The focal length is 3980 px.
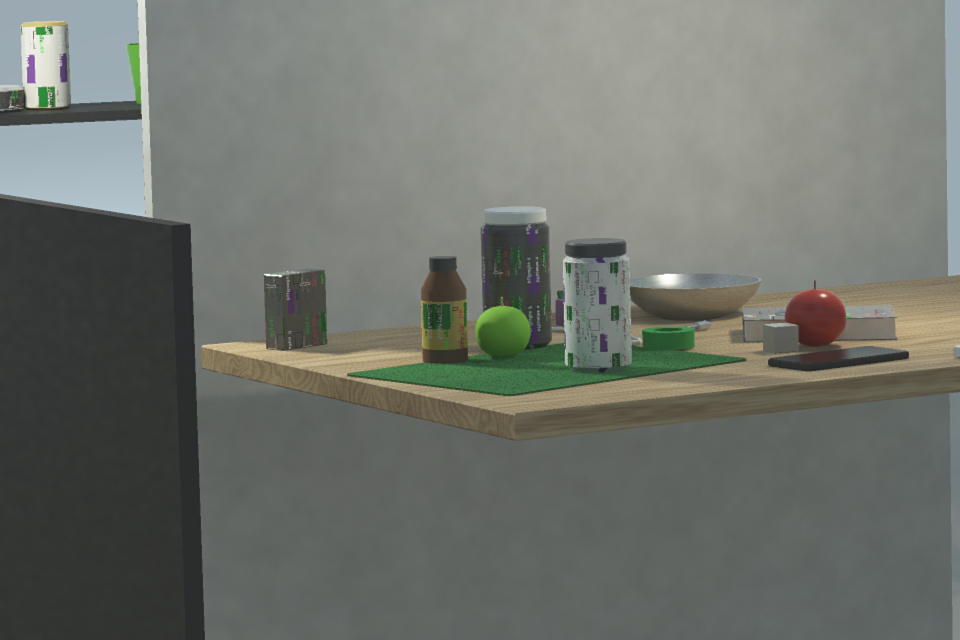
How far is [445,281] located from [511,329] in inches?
3.53

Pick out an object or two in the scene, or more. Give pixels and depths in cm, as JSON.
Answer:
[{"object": "box", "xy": [295, 309], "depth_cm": 446.9}, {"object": "jar", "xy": [597, 305], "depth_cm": 417.5}]

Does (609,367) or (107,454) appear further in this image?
(609,367)

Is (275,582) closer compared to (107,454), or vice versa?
(107,454)

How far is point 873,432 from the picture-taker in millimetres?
5129

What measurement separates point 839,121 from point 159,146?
3.121ft

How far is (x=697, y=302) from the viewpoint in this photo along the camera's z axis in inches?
181.29

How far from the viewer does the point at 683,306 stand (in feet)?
15.128

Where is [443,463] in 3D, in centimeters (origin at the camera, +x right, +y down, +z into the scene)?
(-4.4, 17.4, 481.6)

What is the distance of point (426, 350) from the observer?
14.124 ft

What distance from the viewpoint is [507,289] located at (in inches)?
172.66

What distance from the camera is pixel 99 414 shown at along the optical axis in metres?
3.883

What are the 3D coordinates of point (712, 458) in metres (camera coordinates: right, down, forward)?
(0.293, 0.174, 5.009)

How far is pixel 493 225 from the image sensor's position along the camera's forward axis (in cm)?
439.0

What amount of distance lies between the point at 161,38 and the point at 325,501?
59.2cm

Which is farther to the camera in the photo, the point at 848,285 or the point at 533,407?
the point at 848,285

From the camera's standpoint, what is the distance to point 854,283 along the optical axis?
16.710 ft

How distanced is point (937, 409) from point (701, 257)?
424 mm
